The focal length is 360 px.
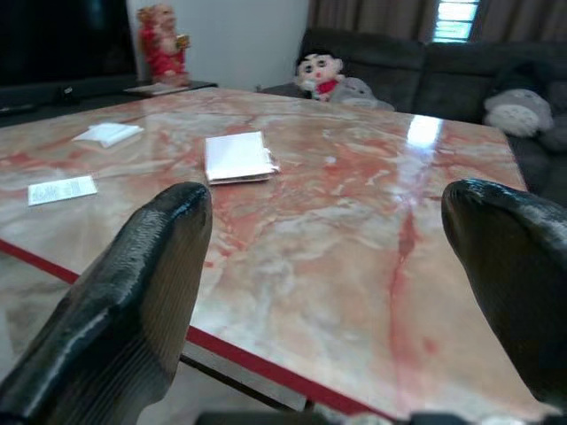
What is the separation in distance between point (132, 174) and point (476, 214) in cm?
47.6

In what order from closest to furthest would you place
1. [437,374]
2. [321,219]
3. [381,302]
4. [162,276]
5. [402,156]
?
[162,276] < [437,374] < [381,302] < [321,219] < [402,156]

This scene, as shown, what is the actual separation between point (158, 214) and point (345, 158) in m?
0.538

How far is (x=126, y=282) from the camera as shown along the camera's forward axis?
0.191 feet

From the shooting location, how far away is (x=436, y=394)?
0.215m

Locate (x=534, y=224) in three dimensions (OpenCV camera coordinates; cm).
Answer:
(4.9, 0.3, 6.8)

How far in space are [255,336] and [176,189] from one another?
7.30 inches

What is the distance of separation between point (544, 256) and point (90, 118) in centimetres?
85.4

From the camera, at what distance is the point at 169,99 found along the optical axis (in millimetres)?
950

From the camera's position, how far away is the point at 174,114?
0.811 metres

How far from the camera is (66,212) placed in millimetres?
391

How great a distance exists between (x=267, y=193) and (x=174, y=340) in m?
0.384

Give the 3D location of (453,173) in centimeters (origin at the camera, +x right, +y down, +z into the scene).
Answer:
(27.0, -5.4, 55.6)

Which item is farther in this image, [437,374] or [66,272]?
[66,272]

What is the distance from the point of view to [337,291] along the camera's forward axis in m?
0.294

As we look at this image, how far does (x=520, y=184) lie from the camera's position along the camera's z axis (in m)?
0.527

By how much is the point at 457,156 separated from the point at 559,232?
24.92 inches

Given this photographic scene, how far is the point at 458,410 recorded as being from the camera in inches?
8.11

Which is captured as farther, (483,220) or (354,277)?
(354,277)

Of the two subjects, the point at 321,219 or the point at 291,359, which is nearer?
the point at 291,359

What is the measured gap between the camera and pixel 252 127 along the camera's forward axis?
0.733 metres

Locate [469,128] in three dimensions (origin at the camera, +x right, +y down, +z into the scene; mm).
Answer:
(443, -185, 834)

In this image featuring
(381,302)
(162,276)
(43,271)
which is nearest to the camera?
(162,276)
